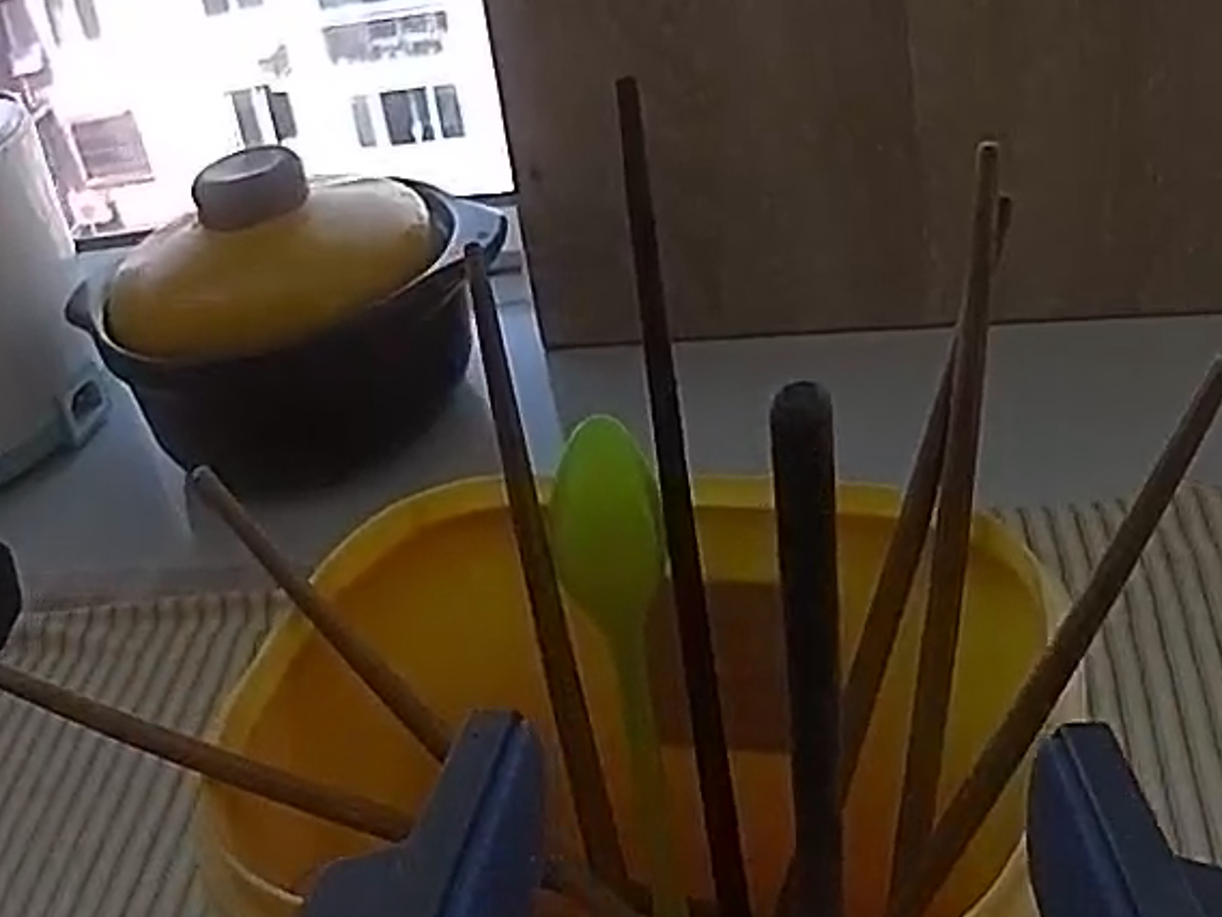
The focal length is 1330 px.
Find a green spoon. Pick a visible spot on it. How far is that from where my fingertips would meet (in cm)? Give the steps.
Where the fingertips would meet: pixel (785, 759), depth ≈ 12.9 cm
Green spoon: pixel (601, 506), depth ≈ 25.9 cm
Ahead = object depth − fingertip depth = 25.9 − 12.9 = 13.0 cm
Right of the fingertips ≈ -3.5 cm
Down from the fingertips ≈ -1.4 cm
Straight-line distance = √(ahead² + right² + down²) = √(13.0² + (-3.5)² + (-1.4)²) = 13.5 cm
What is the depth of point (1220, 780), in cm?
35.5
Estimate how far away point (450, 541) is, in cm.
26.6
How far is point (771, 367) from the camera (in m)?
0.57
